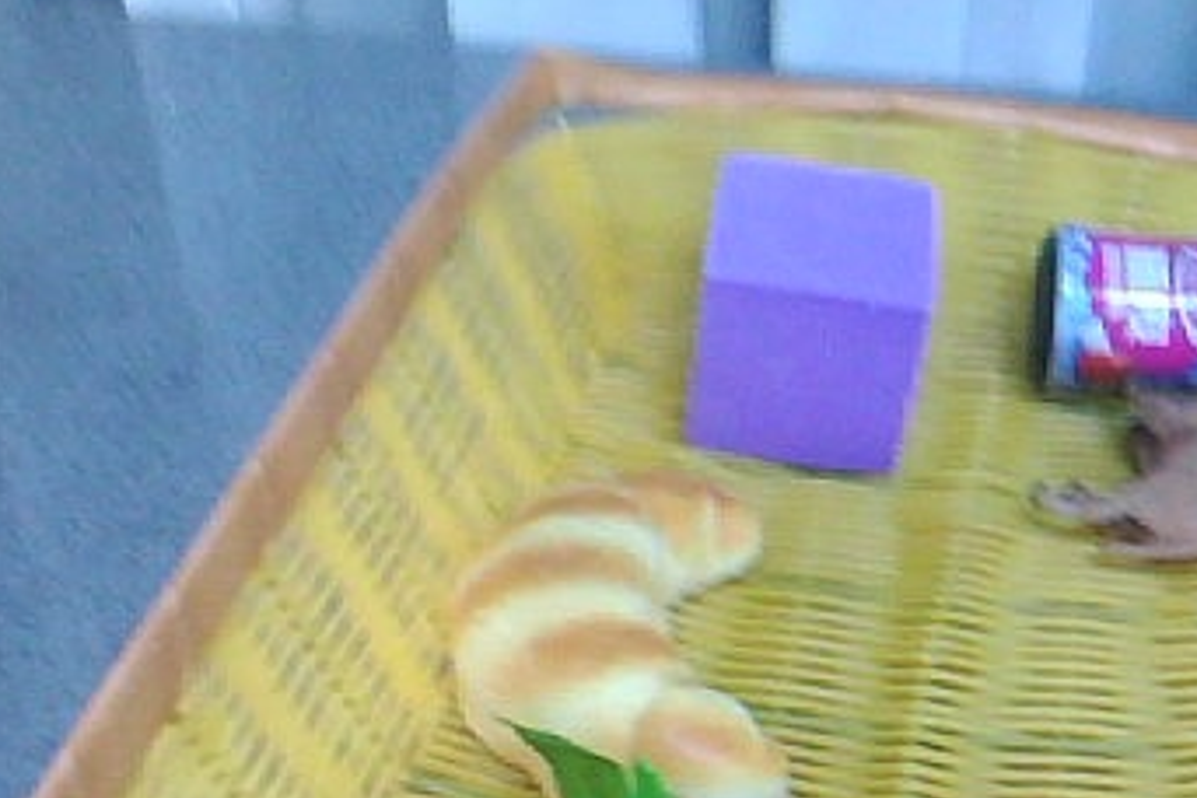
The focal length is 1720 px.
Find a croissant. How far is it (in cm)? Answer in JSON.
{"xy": [558, 621], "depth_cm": 36.5}
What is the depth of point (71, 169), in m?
0.589
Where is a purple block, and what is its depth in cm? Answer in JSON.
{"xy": [824, 253], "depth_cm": 44.8}
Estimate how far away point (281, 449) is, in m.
0.357
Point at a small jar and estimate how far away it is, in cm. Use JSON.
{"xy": [1135, 306], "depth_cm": 48.3}
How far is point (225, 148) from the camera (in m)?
0.606
